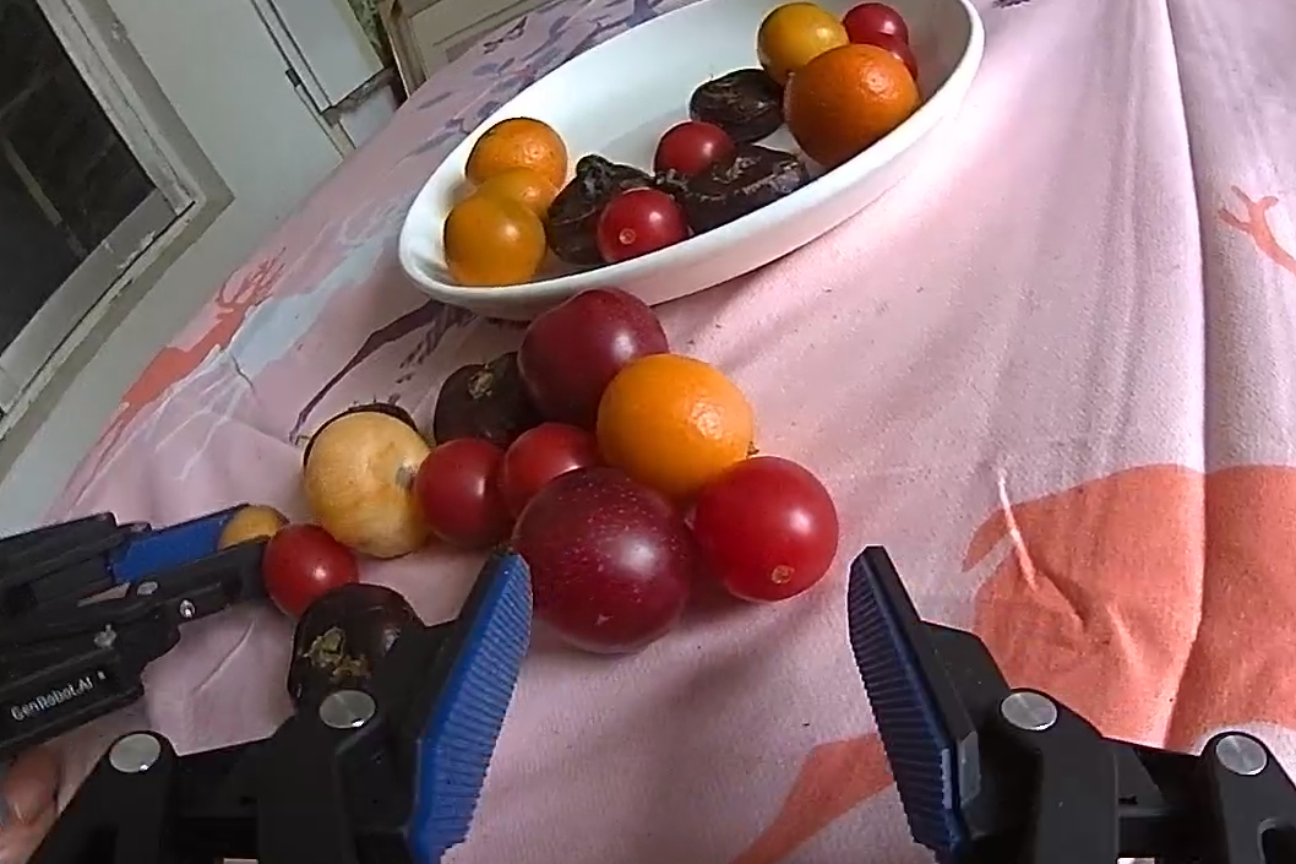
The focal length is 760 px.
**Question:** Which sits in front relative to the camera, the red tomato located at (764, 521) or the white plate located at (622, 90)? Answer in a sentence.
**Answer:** When the red tomato located at (764, 521) and the white plate located at (622, 90) are compared by distance to the camera, the closer is the red tomato.

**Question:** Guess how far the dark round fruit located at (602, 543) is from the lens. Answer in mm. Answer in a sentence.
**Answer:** The distance between the lens and the dark round fruit located at (602, 543) is 139 millimetres.

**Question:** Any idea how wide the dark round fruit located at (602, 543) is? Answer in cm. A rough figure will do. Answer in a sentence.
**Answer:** The dark round fruit located at (602, 543) is roughly 4 centimetres across.

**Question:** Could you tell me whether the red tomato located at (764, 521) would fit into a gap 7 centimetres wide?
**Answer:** Yes.

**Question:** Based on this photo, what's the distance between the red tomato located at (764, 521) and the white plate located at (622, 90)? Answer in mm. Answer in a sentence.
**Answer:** The direct distance between the red tomato located at (764, 521) and the white plate located at (622, 90) works out to 309 millimetres.

